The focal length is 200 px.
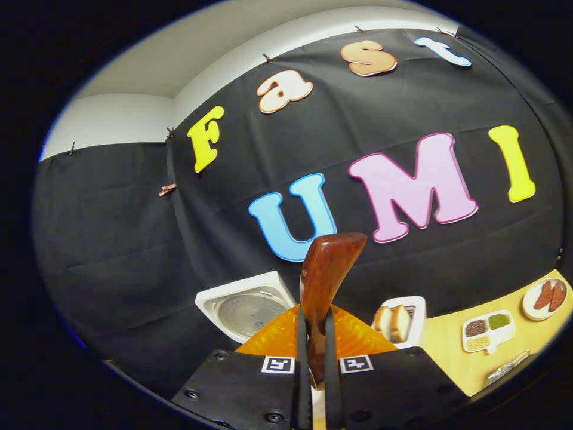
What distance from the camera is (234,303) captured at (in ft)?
1.27

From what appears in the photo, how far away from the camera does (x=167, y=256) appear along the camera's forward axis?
0.91 m

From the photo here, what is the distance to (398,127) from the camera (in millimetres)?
461

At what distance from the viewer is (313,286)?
104mm

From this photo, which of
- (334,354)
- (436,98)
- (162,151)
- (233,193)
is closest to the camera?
(334,354)

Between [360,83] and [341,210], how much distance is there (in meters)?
0.54

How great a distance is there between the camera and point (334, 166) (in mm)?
599

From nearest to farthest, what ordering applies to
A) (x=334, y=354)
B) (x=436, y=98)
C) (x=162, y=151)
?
1. (x=334, y=354)
2. (x=436, y=98)
3. (x=162, y=151)

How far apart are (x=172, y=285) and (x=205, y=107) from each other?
1.15m

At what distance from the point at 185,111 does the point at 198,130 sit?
347 mm

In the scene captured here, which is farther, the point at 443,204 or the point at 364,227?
the point at 364,227

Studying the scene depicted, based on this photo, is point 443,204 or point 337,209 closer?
point 443,204

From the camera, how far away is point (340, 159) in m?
0.58

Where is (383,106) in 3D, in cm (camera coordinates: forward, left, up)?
(47.0, -29.9, 41.1)

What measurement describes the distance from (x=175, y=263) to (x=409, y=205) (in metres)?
1.16

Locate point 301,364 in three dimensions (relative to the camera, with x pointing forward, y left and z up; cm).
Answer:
(6.2, -0.3, -7.8)

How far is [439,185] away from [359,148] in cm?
28.7

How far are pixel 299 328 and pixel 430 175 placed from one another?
0.57 metres

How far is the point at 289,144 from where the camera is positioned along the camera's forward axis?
0.67m

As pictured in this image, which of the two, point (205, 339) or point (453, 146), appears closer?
point (453, 146)

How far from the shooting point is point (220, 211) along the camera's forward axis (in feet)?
2.83

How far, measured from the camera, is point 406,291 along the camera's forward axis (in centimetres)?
51.5

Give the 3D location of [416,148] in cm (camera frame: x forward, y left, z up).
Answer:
(44.3, -38.3, 23.5)
